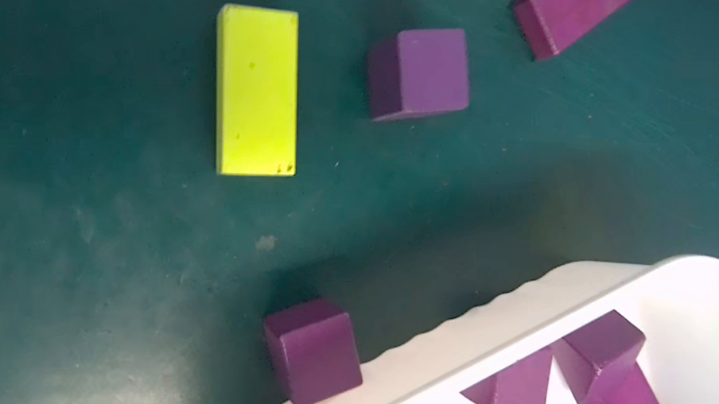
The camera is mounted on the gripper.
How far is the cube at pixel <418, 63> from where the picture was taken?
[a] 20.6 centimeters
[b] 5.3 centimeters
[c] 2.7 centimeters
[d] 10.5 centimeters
a
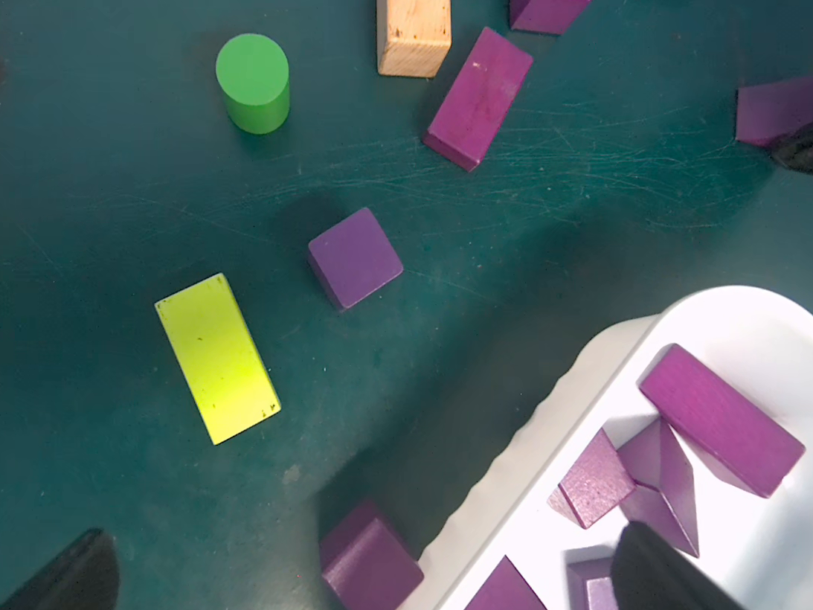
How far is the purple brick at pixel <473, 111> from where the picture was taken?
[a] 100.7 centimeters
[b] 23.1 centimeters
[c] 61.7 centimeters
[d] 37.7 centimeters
b
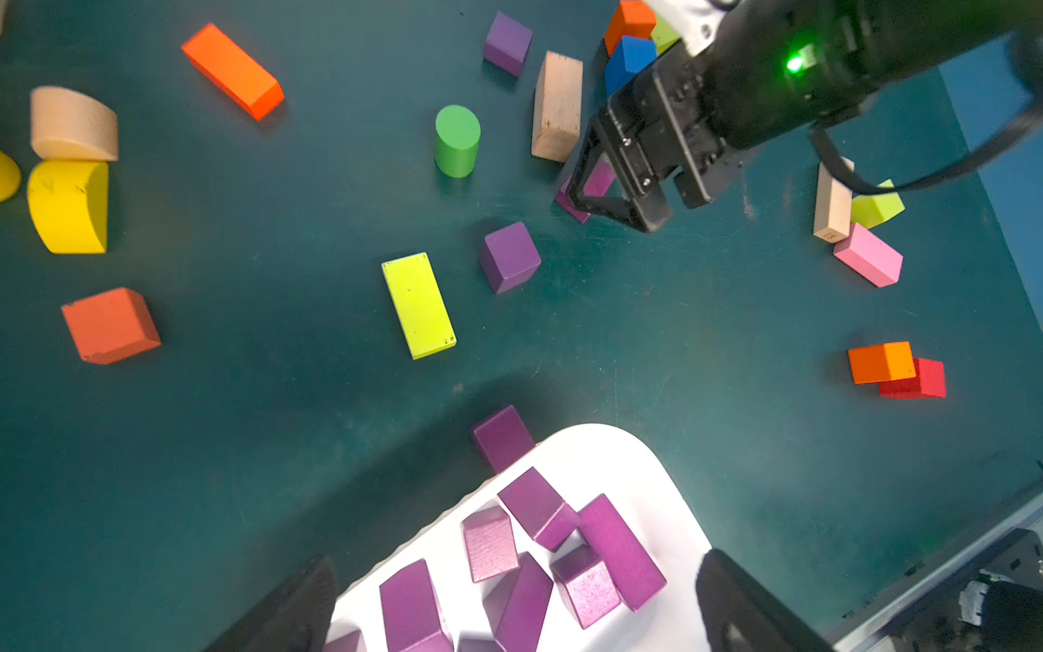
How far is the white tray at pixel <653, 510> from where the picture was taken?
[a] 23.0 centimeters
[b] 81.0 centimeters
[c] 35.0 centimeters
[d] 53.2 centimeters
a
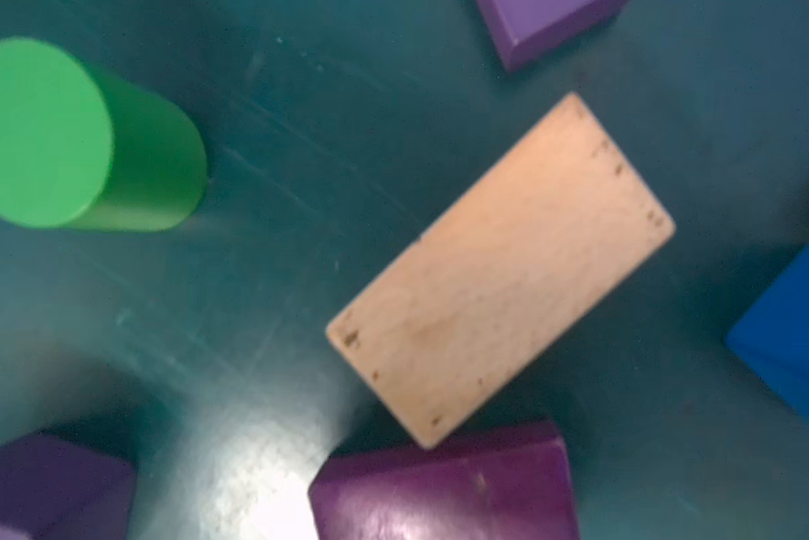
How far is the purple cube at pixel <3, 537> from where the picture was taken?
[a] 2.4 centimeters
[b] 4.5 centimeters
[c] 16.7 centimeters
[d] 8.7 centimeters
d
